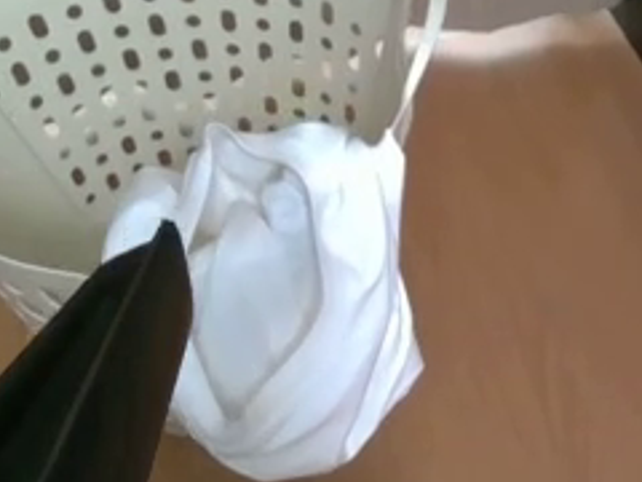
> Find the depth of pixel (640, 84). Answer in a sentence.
I'd estimate 1.112 m.
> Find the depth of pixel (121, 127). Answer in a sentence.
I'd estimate 0.907 m.
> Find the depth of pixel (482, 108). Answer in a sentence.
I'd estimate 1.105 m.
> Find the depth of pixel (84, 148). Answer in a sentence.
I'd estimate 0.903 m.
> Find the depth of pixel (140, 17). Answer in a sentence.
I'd estimate 0.842 m.
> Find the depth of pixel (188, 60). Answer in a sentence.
I'd estimate 0.875 m.
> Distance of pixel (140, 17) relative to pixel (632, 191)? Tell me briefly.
~0.573 m
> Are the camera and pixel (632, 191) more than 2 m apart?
No.
